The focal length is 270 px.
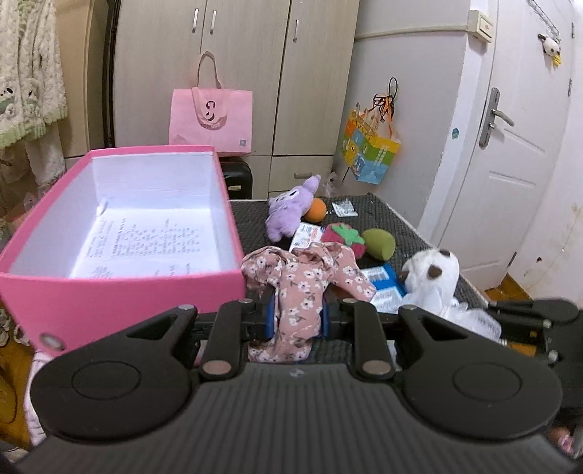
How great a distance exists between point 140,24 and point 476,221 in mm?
1552

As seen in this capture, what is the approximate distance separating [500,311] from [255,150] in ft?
3.768

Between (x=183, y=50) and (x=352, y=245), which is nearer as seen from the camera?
(x=352, y=245)

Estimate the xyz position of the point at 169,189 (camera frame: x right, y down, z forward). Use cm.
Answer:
(-19.9, -5.6, 40.0)

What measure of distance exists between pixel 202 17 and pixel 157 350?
3.760ft

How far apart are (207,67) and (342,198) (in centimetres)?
80.7

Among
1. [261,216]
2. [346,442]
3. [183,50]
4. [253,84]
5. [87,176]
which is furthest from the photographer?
[253,84]

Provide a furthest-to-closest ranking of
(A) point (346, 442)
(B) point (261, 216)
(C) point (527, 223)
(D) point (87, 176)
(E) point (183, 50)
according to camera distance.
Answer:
(C) point (527, 223) > (E) point (183, 50) > (B) point (261, 216) > (D) point (87, 176) > (A) point (346, 442)

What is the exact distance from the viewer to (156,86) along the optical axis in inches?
33.83

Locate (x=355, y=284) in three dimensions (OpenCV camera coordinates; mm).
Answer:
(34, 33, 147)

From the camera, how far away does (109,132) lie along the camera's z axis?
0.926m

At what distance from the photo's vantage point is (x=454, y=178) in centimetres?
80.7

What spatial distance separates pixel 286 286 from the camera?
0.418 feet

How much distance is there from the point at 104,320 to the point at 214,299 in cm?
8.6

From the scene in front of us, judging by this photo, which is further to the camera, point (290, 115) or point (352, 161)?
point (290, 115)

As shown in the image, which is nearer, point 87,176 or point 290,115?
point 87,176

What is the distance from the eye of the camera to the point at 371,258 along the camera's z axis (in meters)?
0.387

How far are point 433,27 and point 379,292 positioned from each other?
915mm

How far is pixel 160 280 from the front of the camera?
5.96 inches

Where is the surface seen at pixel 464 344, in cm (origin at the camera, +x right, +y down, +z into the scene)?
(4.9, 3.4, 6.2)

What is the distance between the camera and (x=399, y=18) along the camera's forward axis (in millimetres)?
806

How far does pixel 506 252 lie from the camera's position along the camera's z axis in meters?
1.171

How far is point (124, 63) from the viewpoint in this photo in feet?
2.457
